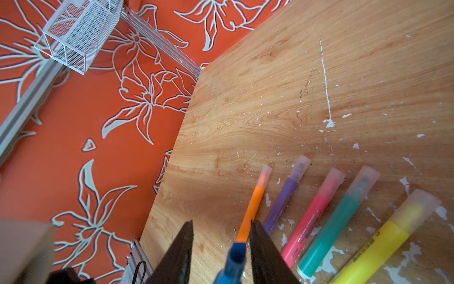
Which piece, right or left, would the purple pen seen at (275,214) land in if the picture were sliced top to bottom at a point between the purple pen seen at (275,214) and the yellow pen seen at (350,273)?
left
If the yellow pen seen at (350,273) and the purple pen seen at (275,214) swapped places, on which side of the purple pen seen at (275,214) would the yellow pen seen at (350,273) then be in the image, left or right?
left
